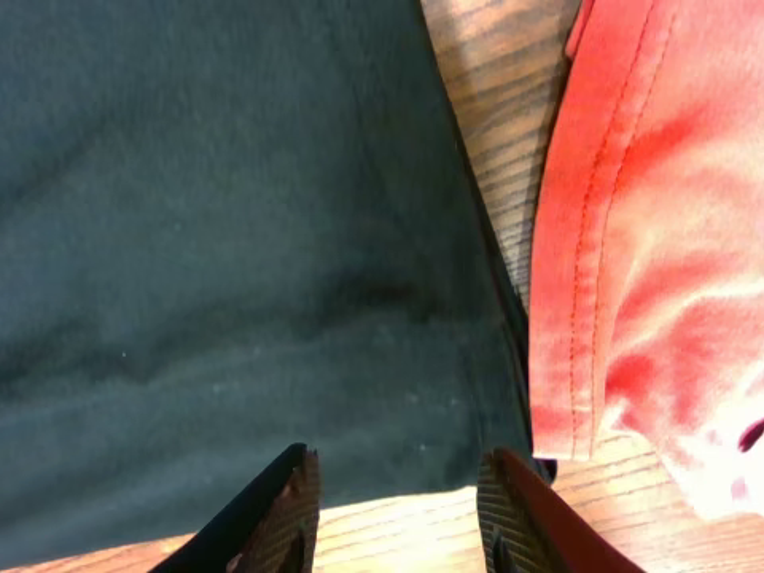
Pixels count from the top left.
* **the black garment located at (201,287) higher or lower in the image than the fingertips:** higher
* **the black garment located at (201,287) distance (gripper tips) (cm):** 10.3
